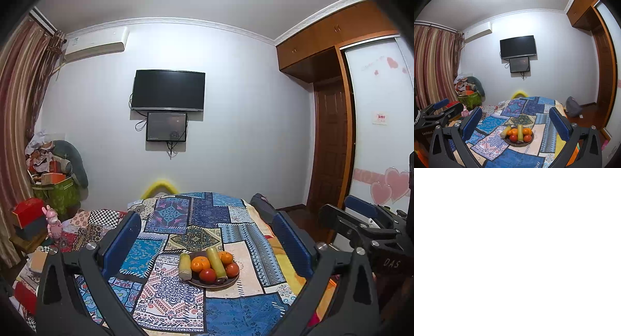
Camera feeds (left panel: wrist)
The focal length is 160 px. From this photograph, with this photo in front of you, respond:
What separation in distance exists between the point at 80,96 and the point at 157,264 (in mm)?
1846

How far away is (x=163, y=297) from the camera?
287 millimetres

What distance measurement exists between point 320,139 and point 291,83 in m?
0.92

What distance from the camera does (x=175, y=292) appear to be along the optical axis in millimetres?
321

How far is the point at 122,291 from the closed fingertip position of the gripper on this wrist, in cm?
41.1

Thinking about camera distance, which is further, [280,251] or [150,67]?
[150,67]

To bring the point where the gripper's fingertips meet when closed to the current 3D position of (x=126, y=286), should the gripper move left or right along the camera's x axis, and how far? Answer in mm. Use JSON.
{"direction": "left", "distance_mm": 227}

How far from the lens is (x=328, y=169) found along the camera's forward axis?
173.0cm

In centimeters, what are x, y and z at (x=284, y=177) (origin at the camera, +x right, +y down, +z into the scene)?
(104.9, 14.2, 202.0)

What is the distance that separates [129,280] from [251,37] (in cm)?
254.9

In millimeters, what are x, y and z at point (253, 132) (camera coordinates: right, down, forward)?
(532, -409, 1780)

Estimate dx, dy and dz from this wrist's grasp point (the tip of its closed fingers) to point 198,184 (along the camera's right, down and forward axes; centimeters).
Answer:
(-9.5, 15.8, 159.0)

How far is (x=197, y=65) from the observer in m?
1.49

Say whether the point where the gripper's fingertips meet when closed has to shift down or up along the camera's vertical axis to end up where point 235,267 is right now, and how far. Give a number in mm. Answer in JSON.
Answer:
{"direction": "down", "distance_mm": 266}

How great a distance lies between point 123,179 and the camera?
4.899ft

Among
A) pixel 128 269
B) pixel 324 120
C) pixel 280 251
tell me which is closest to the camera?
pixel 128 269

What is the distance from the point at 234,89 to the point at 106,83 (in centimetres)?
143.7

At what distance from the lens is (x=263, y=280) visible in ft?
1.25

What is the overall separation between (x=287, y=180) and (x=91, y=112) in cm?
258.6

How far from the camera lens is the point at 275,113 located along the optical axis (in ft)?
5.97

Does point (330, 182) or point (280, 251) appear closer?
point (280, 251)

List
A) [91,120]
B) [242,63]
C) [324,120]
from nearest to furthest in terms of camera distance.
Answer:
[91,120]
[242,63]
[324,120]

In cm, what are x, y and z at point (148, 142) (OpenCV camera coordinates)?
(-59.2, -25.0, 151.3)

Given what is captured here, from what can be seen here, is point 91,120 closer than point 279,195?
Yes

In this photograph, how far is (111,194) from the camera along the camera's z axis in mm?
1478

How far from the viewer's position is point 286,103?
1.84 metres

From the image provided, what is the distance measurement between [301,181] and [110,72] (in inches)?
115.09
